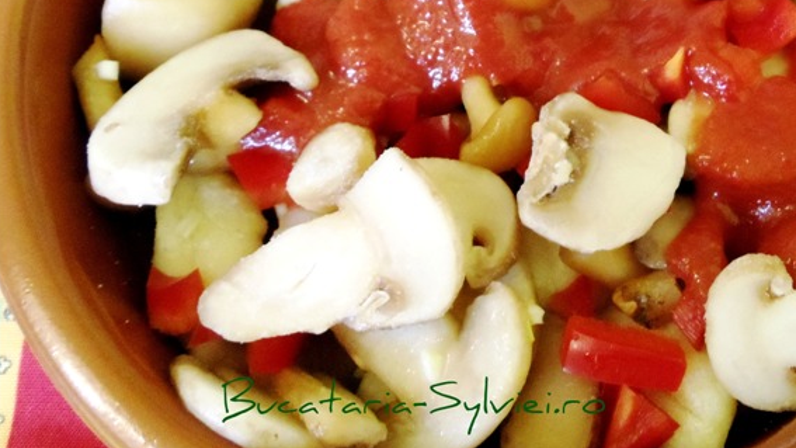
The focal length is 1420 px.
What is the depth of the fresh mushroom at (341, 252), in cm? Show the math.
Edges: (213, 333), (423, 174)
Actual size ≈ 6.0 cm
Size in the image = √((423 - 213)² + (333 - 174)²) = 263 px
Depth = focal length × actual size / size in the image = 1420 × 6.0 / 263 = 32.4 cm
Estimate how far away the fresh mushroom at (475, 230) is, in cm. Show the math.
Edges: (426, 158), (483, 288)
Actual size ≈ 3.3 cm
Size in the image = √((483 - 426)² + (288 - 158)²) = 142 px
Depth = focal length × actual size / size in the image = 1420 × 3.3 / 142 = 33.0 cm
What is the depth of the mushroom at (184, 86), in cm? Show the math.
Edges: (91, 190), (280, 41)
Actual size ≈ 5.7 cm
Size in the image = √((280 - 91)² + (190 - 41)²) = 241 px
Depth = focal length × actual size / size in the image = 1420 × 5.7 / 241 = 33.6 cm
